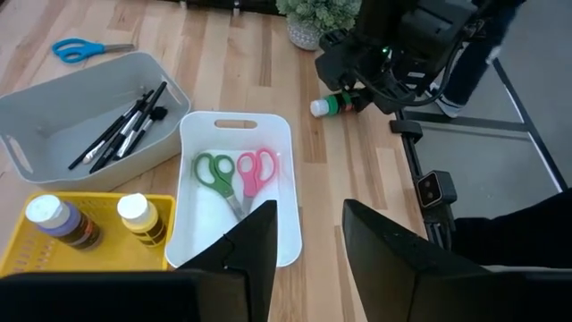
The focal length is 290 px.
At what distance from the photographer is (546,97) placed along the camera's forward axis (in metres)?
2.011

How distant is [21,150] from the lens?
0.338m

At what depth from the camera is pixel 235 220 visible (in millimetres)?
386

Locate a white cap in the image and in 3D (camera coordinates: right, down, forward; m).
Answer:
[139, 217], at (-0.142, 0.052, 0.277)

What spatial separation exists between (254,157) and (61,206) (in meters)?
0.232

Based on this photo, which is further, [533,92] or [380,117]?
[533,92]

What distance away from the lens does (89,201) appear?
327 millimetres

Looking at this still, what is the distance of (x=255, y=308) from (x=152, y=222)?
0.882ft

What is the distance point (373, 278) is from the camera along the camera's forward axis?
0.079 meters

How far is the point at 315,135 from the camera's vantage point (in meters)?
0.484

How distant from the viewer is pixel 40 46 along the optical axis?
1.595 ft

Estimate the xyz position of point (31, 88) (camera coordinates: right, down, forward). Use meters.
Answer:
(-0.314, -0.092, 0.351)

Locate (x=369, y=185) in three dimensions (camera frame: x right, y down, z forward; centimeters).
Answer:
(12.7, 3.4, 45.1)

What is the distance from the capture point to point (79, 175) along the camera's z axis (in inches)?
15.07

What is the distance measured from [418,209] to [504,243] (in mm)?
561

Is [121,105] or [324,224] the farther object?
[121,105]

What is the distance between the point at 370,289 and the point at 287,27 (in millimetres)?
630

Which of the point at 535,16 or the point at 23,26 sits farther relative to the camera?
the point at 535,16
